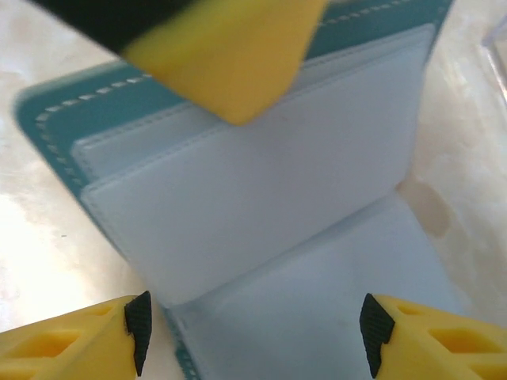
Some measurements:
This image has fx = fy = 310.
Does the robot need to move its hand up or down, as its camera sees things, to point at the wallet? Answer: It's up.
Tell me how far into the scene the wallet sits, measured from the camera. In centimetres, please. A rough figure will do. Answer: Estimated at 10 centimetres.
